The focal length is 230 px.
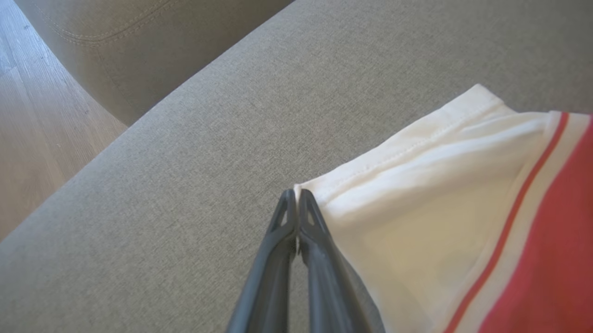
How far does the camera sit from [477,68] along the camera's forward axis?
13.3 centimetres

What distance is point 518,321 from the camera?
3.64 inches

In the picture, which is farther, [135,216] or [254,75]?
[254,75]

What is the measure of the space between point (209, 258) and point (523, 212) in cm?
16.1

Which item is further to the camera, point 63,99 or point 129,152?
point 63,99

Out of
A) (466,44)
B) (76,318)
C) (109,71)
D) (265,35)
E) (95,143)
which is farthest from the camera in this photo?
(95,143)

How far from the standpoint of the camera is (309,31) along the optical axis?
16.0 cm

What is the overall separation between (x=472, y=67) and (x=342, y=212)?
0.121 meters

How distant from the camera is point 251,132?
0.451 ft

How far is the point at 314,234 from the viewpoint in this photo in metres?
0.078

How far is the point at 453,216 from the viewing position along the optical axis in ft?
0.370

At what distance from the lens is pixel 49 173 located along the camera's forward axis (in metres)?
0.549

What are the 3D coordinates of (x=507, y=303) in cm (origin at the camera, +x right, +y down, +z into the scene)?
(9.4, 5.7, 9.5)

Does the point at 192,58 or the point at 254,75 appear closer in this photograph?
the point at 254,75

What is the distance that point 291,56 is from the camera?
15.4 cm

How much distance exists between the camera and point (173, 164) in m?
0.139

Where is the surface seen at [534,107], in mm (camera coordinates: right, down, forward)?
(138, -40, 124)

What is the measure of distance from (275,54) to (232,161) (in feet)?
0.275

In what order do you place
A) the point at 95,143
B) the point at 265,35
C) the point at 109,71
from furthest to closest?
the point at 95,143 → the point at 109,71 → the point at 265,35

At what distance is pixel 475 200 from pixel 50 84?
0.987 meters

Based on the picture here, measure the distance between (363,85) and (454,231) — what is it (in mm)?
95

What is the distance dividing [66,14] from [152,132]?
0.213m

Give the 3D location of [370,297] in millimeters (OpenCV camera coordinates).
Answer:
(36, 59, 109)
